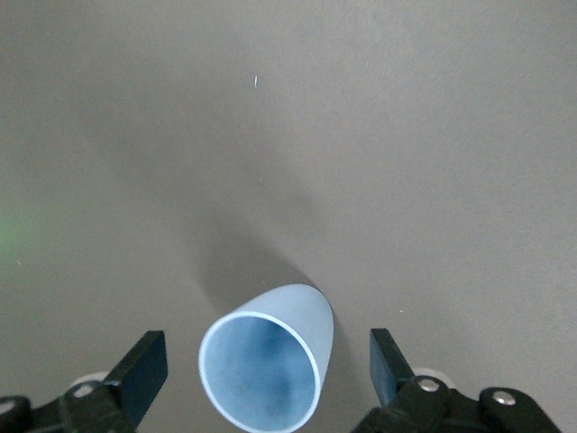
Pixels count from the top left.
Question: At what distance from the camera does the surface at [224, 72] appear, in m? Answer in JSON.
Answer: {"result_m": 0.300}

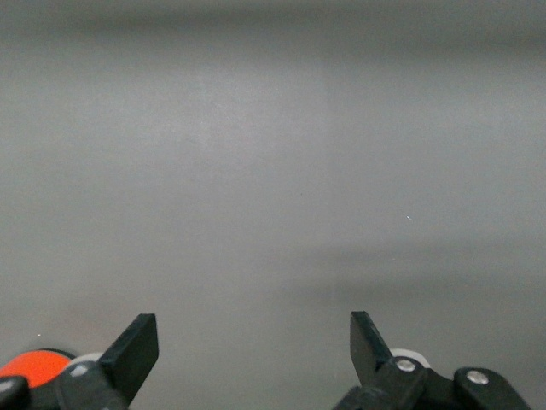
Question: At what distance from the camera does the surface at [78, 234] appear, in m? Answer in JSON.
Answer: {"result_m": 0.598}

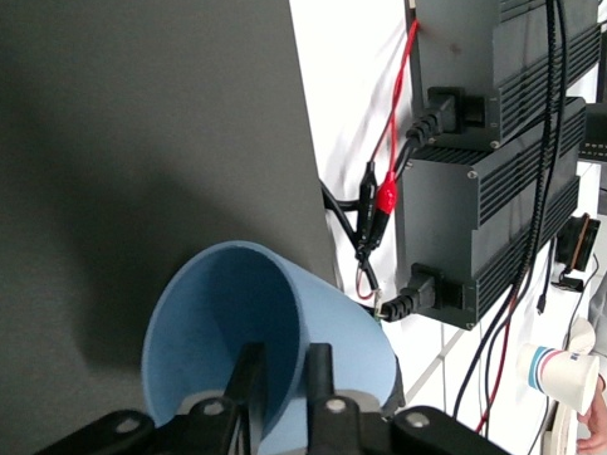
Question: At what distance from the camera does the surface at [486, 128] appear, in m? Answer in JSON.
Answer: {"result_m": 0.301}

